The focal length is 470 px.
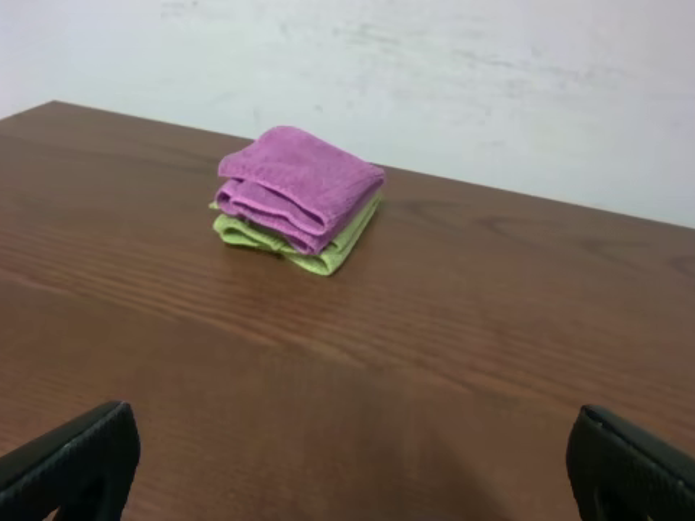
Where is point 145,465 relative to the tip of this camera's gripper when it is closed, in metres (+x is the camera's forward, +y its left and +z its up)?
(0.153, 0.107, -0.075)

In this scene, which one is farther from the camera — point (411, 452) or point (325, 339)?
point (325, 339)

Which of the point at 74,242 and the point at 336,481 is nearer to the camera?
the point at 336,481

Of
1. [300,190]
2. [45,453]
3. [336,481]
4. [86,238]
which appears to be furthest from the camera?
[86,238]

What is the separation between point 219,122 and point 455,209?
363mm

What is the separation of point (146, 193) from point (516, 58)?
0.444m

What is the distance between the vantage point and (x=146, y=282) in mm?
370

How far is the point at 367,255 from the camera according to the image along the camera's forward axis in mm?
438

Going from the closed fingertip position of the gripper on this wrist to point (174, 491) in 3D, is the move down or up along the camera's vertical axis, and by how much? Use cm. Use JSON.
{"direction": "down", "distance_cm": 8.4}

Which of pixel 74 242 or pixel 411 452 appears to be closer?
pixel 411 452

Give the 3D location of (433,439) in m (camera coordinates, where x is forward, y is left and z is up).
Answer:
(0.282, -0.052, -0.108)

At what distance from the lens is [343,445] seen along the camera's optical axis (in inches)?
10.74

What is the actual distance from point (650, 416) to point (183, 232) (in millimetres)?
400

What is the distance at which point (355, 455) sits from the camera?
26.8 cm

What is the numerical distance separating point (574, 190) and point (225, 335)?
488 millimetres

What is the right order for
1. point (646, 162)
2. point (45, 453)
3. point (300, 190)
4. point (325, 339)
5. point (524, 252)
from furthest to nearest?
point (646, 162) → point (524, 252) → point (300, 190) → point (325, 339) → point (45, 453)

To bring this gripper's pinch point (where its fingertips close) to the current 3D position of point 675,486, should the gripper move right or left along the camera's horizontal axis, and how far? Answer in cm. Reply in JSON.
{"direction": "right", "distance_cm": 4.6}

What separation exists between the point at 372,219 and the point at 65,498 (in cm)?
43.4

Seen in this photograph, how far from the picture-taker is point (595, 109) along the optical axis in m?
0.555

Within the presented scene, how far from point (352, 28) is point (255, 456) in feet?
1.663

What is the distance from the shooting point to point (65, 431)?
3.04 inches

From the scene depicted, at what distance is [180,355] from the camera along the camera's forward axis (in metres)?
0.313

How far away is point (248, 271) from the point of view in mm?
398

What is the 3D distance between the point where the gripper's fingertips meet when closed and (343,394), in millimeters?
214

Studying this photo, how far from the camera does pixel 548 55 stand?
21.30 inches

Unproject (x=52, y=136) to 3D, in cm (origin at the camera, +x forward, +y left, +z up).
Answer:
(57.1, 35.9, 15.1)

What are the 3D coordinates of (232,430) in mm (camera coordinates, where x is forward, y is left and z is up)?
(271, 67, -98)
